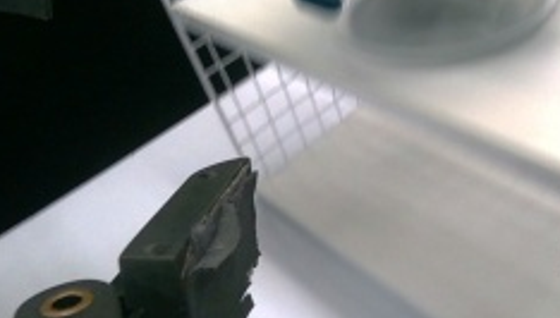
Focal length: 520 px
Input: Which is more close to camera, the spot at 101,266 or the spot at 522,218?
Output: The spot at 522,218.
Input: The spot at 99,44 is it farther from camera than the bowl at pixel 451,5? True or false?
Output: True.
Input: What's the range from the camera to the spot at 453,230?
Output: 39.6 cm.
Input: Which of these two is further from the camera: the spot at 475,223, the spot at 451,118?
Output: The spot at 475,223.
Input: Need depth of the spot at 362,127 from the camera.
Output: 52.9 cm.
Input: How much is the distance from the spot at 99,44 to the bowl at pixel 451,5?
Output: 112.2 cm.
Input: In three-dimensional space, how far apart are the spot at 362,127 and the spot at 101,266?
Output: 28.2 cm.
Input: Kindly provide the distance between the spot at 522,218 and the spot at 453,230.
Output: 5.5 cm.
